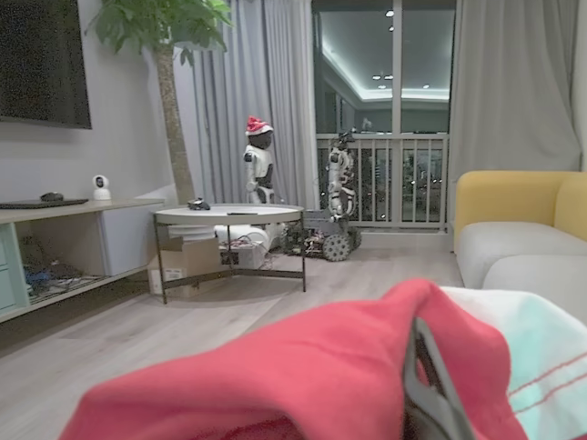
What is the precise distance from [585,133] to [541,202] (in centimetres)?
84.8

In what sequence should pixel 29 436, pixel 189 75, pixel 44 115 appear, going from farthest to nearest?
pixel 189 75
pixel 44 115
pixel 29 436

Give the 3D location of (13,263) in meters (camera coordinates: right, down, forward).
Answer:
(-0.992, 0.165, 1.867)

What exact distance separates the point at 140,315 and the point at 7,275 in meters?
0.610

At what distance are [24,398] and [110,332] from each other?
57.2 cm

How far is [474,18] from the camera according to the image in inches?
139.91

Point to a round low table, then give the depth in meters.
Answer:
(227, 215), 2.411 meters

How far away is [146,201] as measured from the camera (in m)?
2.655

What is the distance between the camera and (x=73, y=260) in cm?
236.7

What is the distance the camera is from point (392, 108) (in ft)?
13.309

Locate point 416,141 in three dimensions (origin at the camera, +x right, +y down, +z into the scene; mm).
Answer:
(1099, -703, 4003)

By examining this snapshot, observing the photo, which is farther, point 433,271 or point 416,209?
point 416,209

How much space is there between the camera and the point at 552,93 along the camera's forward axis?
330.8cm

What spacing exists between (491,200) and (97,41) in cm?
248.5

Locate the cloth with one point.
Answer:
[217, 424]

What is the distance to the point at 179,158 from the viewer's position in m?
3.158

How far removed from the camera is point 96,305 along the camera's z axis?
2.522 m

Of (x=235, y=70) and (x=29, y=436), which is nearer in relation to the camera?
(x=29, y=436)

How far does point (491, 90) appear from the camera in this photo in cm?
351.2
